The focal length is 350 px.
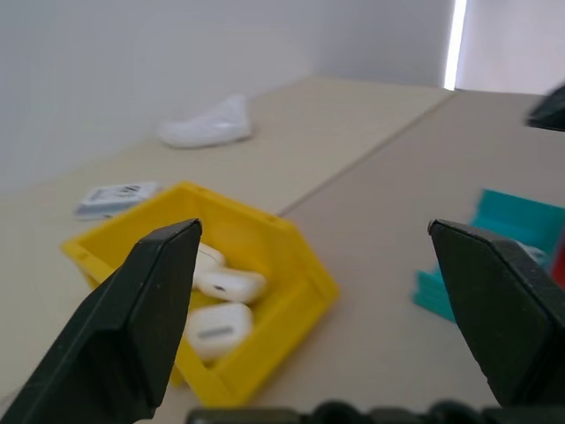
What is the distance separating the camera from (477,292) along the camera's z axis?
0.263ft

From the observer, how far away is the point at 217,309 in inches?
9.13

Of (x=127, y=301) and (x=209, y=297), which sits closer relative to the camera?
(x=127, y=301)

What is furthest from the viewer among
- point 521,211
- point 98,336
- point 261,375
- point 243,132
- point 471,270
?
point 243,132

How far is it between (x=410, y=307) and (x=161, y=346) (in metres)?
0.213

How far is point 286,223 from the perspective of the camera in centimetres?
23.4

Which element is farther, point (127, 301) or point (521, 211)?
point (521, 211)

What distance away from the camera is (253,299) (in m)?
0.252

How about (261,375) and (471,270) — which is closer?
(471,270)

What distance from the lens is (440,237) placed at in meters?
0.098

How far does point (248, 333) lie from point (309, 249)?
2.62 inches

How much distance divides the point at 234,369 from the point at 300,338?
5.6cm

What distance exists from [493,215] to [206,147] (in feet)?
1.364

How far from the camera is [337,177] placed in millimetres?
432

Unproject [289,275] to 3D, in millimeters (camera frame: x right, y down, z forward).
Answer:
(4, 44, 248)

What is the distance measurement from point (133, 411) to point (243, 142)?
52.1 cm

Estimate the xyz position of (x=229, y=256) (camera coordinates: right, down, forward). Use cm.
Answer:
(-4.5, 3.6, 29.3)

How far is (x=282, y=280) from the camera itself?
257mm

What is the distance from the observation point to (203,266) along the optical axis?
0.273 metres

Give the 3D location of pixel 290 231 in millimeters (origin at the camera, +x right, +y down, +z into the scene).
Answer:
(5, 12, 232)

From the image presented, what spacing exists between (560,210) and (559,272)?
0.073m

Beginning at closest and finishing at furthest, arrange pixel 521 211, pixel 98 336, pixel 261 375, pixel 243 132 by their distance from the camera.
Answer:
pixel 98 336, pixel 261 375, pixel 521 211, pixel 243 132

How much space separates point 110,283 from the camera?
0.067 m
